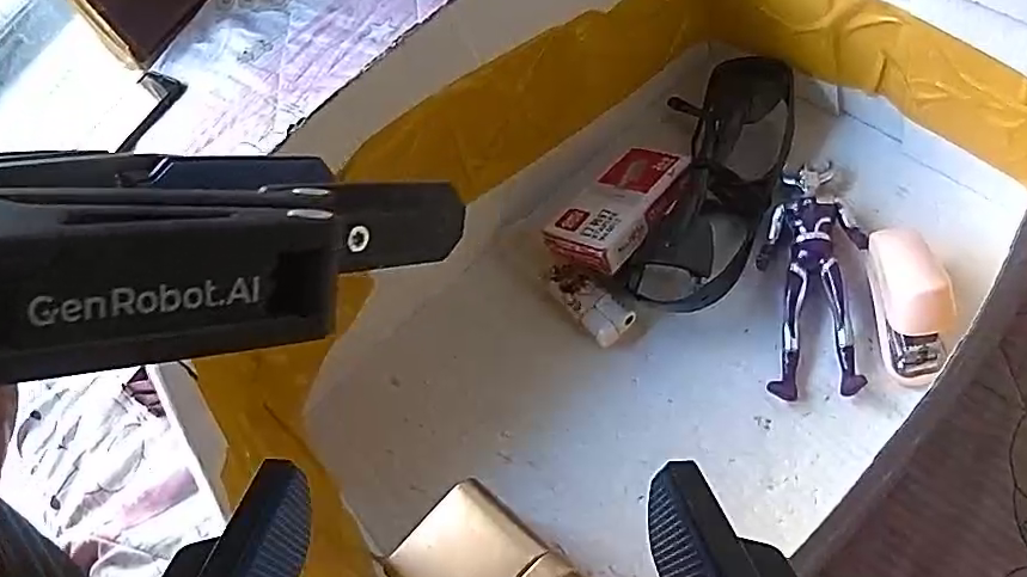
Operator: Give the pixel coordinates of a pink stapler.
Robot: (915,313)
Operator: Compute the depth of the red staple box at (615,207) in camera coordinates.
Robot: The red staple box at (615,207) sits about 31.3cm away.
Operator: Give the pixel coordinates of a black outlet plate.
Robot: I can't see the black outlet plate here.
